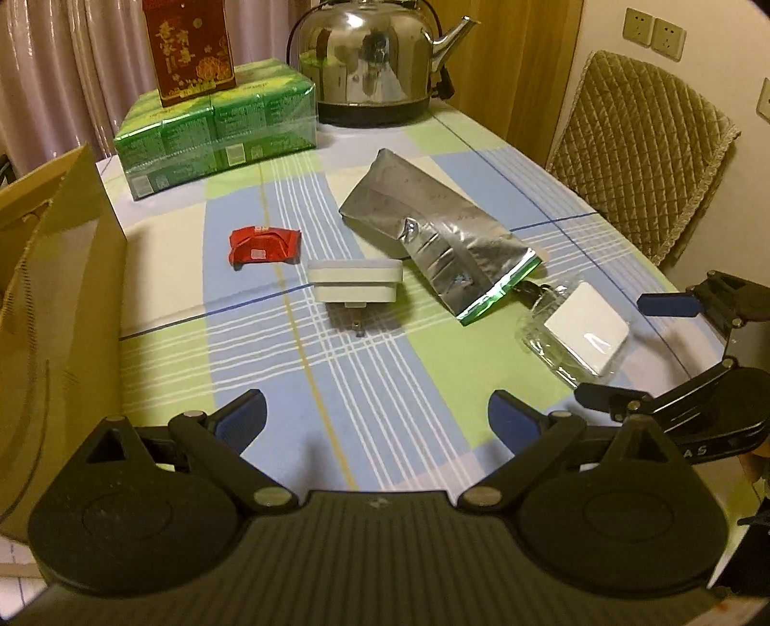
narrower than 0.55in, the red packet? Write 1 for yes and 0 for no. 0
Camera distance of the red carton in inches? 12.3in
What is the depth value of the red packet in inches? 11.9in
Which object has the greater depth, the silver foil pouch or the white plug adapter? The silver foil pouch
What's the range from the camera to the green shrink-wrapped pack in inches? 14.4in
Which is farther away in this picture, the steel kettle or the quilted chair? The quilted chair
